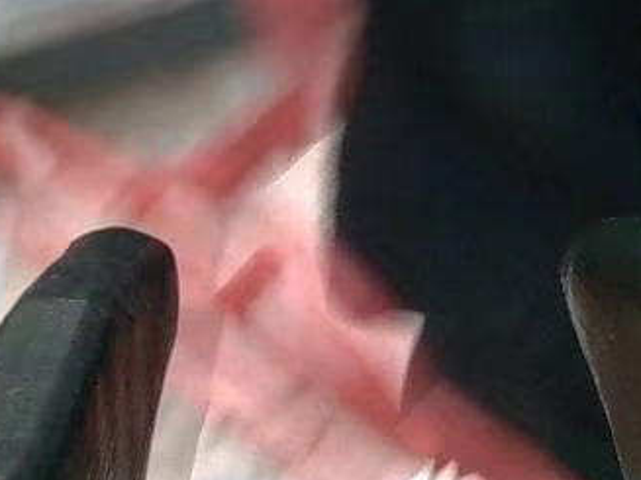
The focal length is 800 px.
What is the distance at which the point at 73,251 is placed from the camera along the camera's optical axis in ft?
0.280

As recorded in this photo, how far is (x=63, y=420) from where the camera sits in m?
0.060

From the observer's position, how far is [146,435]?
0.085 meters

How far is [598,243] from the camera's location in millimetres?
92

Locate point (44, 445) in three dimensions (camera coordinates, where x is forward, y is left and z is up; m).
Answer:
(0.059, 0.020, -0.015)

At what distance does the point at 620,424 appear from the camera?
90 mm

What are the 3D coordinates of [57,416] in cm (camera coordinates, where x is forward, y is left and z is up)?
(6.0, 2.0, -1.3)

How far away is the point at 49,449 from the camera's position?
58 mm

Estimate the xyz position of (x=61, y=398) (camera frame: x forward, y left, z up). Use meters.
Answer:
(0.062, 0.020, -0.012)

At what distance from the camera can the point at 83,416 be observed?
6.2cm

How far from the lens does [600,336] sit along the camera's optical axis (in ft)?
0.302

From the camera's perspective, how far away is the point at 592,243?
93mm
